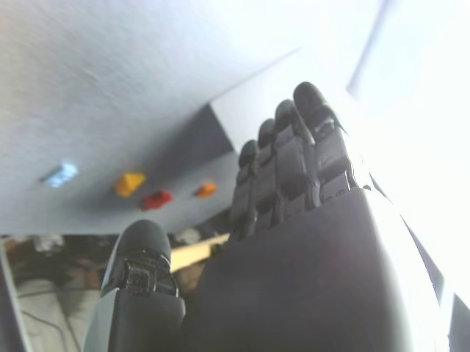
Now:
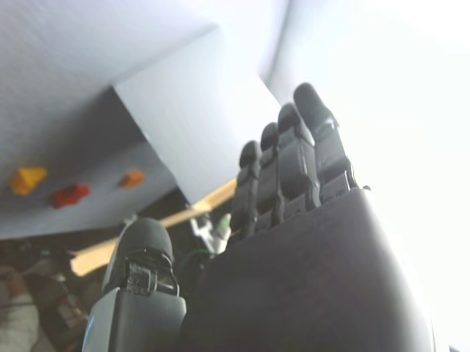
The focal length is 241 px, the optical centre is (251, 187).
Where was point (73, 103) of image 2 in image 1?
[176, 118]
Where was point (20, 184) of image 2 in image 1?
[124, 187]
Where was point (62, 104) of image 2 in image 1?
[168, 119]
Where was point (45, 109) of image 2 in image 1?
[155, 123]
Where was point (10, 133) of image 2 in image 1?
[126, 142]
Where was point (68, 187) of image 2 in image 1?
[157, 193]
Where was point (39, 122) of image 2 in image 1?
[148, 134]
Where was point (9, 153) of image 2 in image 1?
[121, 159]
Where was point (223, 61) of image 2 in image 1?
[310, 78]
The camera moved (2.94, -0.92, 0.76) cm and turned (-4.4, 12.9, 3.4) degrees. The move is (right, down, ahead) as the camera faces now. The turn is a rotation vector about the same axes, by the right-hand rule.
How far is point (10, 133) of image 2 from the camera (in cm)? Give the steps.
Match in image 1: (126, 142)
Lens distortion: too large to triangulate
Depth ≈ 24.3 cm
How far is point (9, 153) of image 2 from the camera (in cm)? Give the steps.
Match in image 1: (121, 159)
Lens distortion: too large to triangulate
Depth ≈ 26.6 cm
